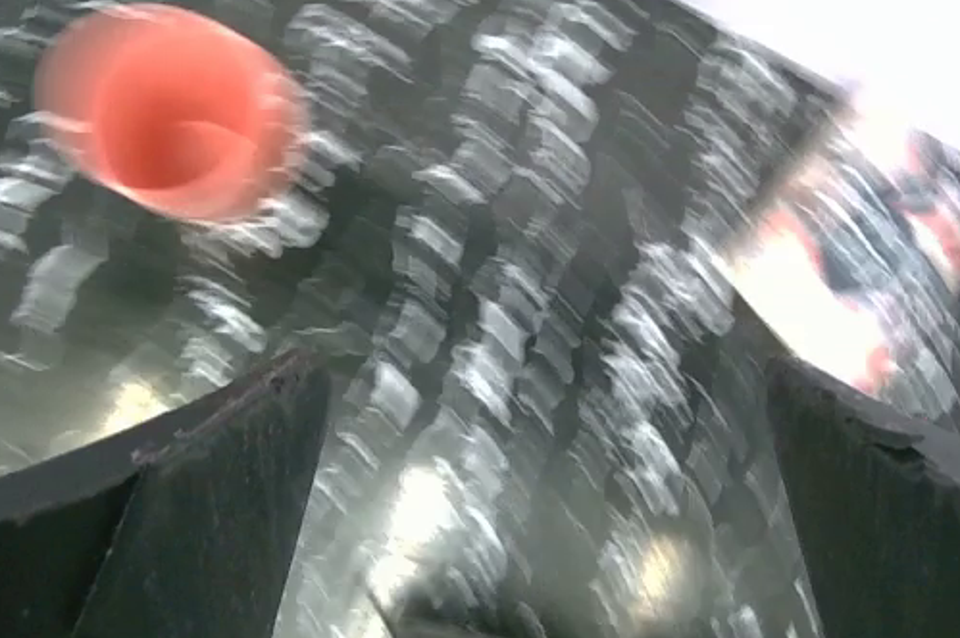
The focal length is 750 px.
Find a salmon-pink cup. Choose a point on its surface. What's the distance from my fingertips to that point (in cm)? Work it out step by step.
Where the fingertips would meet: at (551, 367), depth ≈ 14.9 cm
Salmon-pink cup: at (183, 118), depth ≈ 35.0 cm
Forward = object depth − fingertip depth = 35.0 − 14.9 = 20.1 cm
Right of the fingertips ≈ -17.5 cm
Down from the fingertips ≈ -9.1 cm
Straight-line distance = √(forward² + right² + down²) = √(20.1² + (-17.5)² + (-9.1)²) = 28.2 cm
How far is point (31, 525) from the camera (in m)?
0.064
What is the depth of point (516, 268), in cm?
49.6
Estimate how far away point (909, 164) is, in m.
0.574
